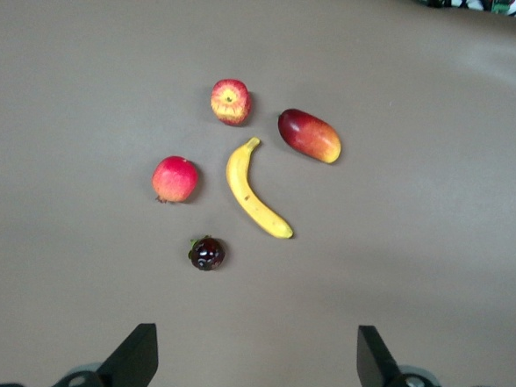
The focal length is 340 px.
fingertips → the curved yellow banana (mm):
441
